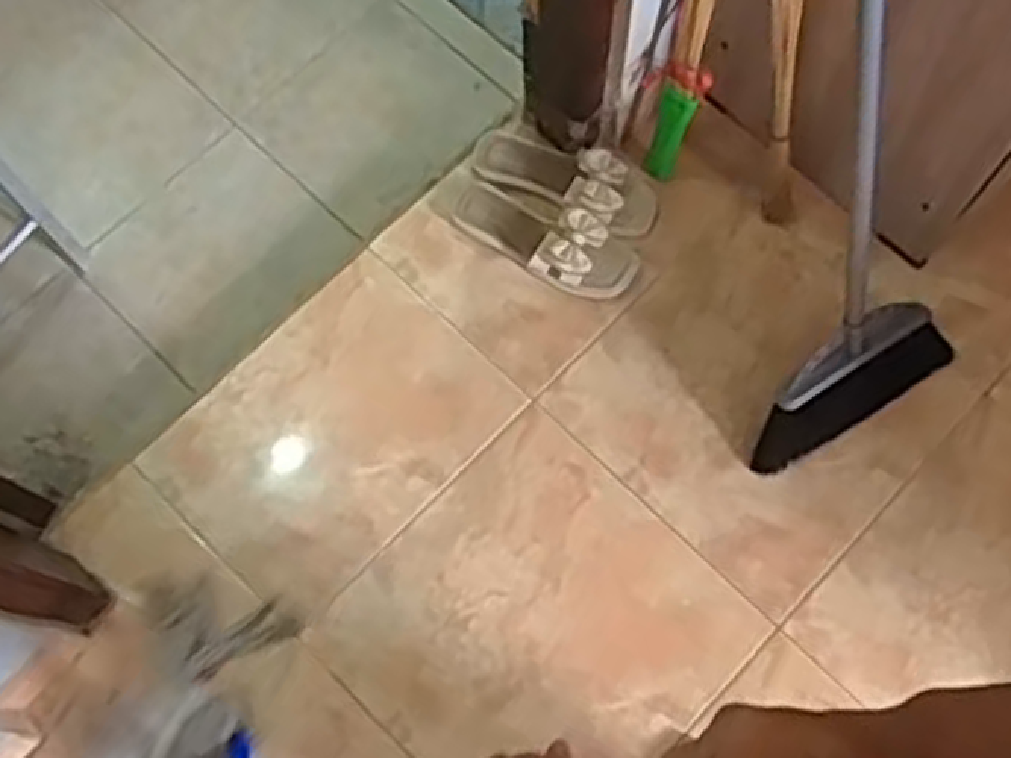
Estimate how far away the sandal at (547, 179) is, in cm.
149.1
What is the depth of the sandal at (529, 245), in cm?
146.5
